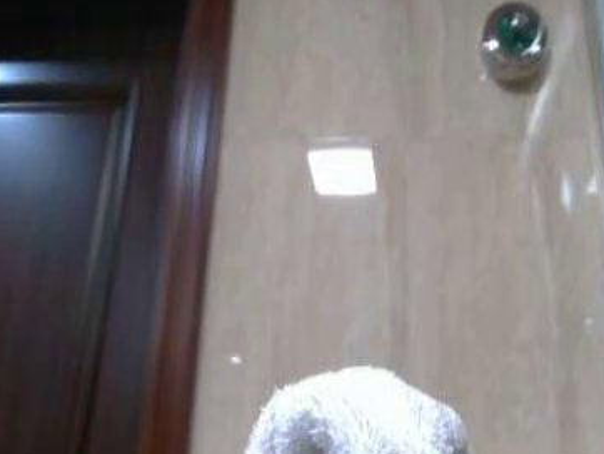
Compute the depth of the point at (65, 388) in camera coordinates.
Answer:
28.1 in.
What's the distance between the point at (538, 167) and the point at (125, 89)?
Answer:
22.8 in.
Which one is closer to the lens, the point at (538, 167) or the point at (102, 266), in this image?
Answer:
The point at (538, 167).
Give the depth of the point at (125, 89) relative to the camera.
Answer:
33.0 in.
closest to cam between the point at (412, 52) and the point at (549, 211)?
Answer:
The point at (549, 211).
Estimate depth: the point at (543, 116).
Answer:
24.9 in.
